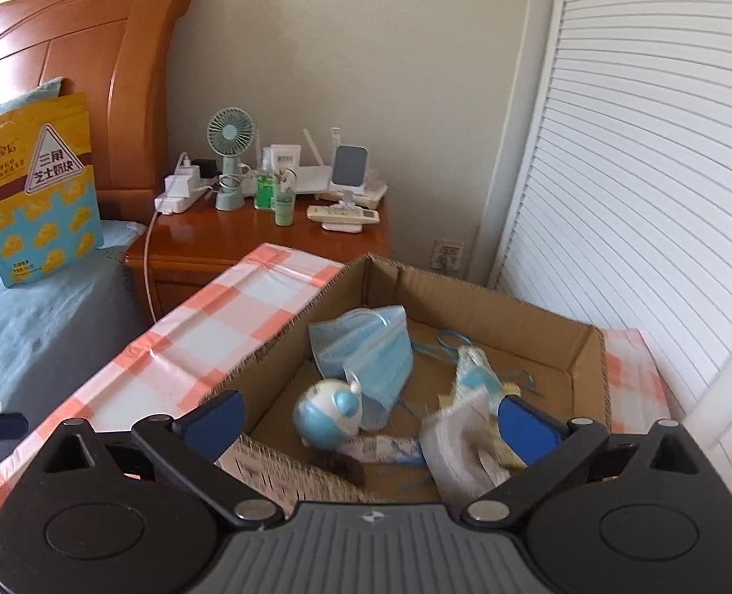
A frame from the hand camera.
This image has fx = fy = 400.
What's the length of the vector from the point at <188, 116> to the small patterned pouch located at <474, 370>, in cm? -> 89.4 centimetres.
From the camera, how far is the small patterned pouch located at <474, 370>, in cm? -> 31.5 centimetres.
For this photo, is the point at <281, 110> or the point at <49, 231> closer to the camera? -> The point at <49, 231>.
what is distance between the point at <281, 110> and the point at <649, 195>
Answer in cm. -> 77.8 centimetres.
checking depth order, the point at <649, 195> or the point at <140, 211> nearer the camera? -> The point at <649, 195>.
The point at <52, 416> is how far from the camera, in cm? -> 26.2 centimetres.
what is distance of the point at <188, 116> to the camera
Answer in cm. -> 83.1 centimetres.
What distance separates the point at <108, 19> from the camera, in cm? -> 56.3 centimetres.
